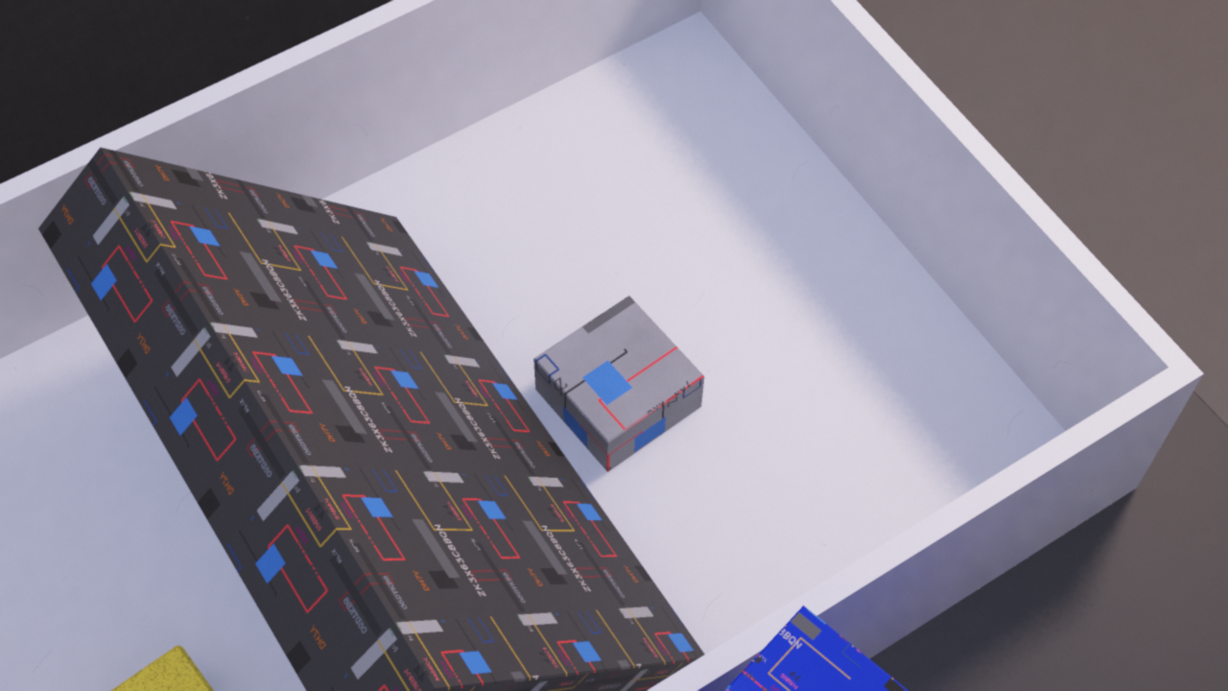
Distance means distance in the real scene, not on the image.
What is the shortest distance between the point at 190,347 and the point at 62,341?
0.802ft

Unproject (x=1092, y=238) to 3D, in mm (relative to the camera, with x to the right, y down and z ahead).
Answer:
(552, -123, 2064)

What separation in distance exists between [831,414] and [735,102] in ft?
0.701

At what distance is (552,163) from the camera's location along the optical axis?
3.393 ft

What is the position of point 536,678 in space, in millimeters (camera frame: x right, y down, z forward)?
(-31, 135, 729)

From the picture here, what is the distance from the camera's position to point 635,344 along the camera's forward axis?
3.061 feet

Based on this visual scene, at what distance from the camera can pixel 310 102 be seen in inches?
37.37

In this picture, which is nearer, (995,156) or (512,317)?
(995,156)

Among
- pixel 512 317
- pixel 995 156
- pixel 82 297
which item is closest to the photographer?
pixel 82 297

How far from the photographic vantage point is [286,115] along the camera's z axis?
0.946m

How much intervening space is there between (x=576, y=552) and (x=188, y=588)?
0.684ft

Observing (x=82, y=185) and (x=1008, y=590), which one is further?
(x=1008, y=590)

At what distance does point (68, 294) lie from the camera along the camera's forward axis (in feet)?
3.137

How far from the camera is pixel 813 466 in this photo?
936mm

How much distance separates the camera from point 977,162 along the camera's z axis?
89.5cm

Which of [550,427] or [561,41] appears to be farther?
[561,41]

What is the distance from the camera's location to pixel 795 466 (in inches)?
36.83

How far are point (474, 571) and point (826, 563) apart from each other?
0.226 m

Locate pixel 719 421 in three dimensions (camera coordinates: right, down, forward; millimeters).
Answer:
(56, 40, 949)

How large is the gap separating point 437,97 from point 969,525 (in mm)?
399

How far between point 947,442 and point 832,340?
8.5 cm

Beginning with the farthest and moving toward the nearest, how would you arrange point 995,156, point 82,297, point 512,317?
point 512,317, point 995,156, point 82,297

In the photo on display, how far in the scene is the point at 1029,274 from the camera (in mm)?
902
